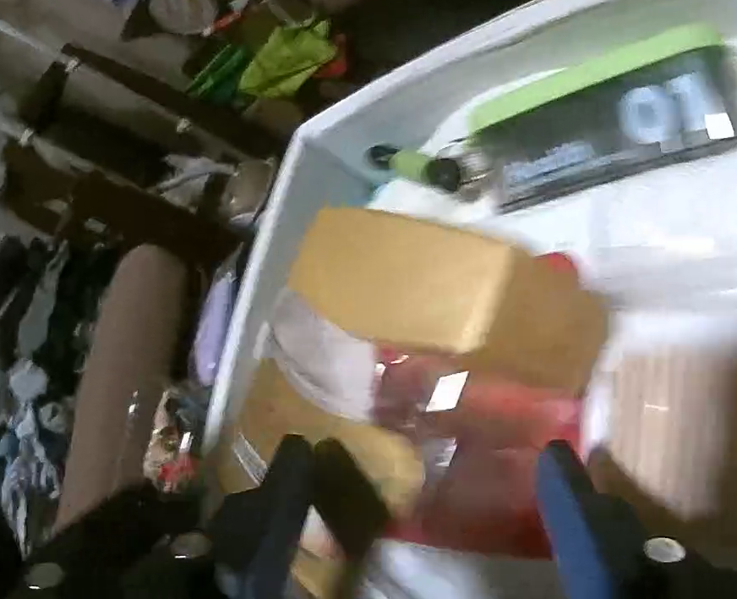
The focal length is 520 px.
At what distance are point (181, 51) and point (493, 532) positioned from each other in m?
1.881

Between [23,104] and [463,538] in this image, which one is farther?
[23,104]

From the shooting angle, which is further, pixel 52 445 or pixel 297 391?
pixel 52 445

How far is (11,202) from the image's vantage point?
1.199 meters

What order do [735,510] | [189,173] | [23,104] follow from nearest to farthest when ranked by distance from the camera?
[735,510] → [23,104] → [189,173]

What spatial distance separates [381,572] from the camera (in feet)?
0.574

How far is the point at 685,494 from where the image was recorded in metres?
0.095

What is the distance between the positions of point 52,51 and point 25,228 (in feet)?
1.751

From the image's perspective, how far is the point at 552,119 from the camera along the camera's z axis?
165 mm

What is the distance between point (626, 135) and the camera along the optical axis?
145 millimetres

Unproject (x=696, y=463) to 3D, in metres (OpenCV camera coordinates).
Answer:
(0.072, 0.037, 0.095)

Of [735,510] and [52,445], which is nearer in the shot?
[735,510]

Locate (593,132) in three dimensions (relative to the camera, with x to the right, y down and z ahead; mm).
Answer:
(73, -56, 154)

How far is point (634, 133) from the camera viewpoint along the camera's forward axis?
0.143 m

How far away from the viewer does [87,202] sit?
839 mm

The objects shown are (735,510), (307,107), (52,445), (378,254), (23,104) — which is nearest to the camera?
(735,510)

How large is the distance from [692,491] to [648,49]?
133 mm

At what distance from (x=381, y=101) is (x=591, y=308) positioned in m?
0.148

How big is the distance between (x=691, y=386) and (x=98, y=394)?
2.991 ft

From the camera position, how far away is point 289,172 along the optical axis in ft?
0.863

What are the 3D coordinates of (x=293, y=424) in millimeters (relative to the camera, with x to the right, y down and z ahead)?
(-22, 36, 148)

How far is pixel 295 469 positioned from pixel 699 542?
9.2 cm

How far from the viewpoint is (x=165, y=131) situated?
4.536 ft
